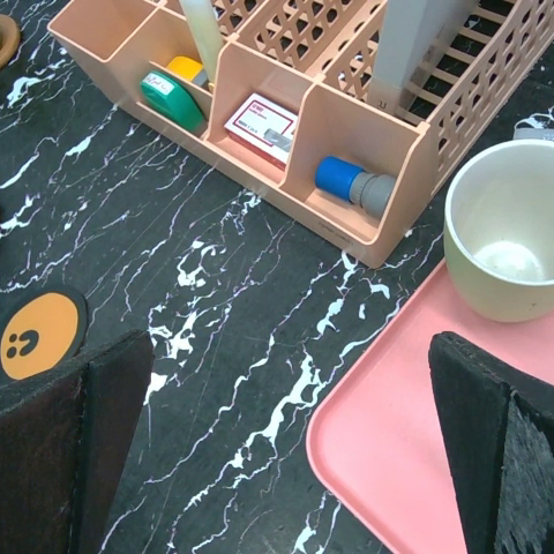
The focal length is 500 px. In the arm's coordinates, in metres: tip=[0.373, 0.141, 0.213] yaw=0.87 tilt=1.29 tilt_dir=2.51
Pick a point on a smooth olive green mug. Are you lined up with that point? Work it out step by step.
Smooth olive green mug: at (531, 204)
Spot straight below the gripper: (367, 426)
Gap right in the image ~ 0.111 m
Gap up in the image ~ 0.116 m
Image right, in the arm's axes = (cos(yaw), sin(yaw)) = (cos(0.87), sin(0.87)) = (0.645, 0.764)
Image up, in the arm's axes = (-sin(yaw), cos(yaw)) = (-0.764, 0.645)
Move = gap right * image right + gap up * image up = 0.111 * (0.645, 0.764) + 0.116 * (-0.764, 0.645) = (-0.017, 0.160) m
Target = tip + move = (0.373, 0.141) + (-0.017, 0.160) = (0.356, 0.301) m
Distance to move = sqrt((-0.017)**2 + 0.160**2) = 0.161 m
Lined up (within 0.02 m)? 0.161 >= 0.02, so no
